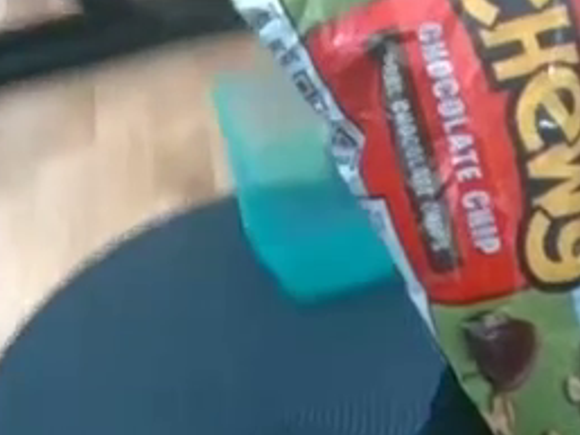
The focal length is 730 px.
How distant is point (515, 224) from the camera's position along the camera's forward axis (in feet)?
0.240

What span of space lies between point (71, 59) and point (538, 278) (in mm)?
711

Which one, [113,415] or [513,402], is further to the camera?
[113,415]

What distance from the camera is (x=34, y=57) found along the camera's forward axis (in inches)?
29.08

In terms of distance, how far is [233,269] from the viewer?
52.0 cm

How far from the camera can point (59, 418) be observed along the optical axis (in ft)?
1.557

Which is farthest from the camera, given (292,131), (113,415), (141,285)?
(292,131)

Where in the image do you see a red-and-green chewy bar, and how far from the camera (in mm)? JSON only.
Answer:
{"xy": [463, 134], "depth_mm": 73}

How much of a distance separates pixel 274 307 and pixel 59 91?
34.7 centimetres

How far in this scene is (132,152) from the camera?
0.639 meters

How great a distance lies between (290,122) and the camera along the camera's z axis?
1.955 ft

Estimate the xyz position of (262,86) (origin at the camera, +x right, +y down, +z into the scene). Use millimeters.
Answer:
(-16, -97, 575)

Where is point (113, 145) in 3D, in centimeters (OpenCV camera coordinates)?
(-14.0, -5.8, 65.2)

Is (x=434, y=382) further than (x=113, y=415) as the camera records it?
No

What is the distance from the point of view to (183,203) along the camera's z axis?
582 millimetres

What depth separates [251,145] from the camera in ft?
1.927

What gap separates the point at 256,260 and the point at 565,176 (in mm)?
453

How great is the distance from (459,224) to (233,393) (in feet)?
1.297
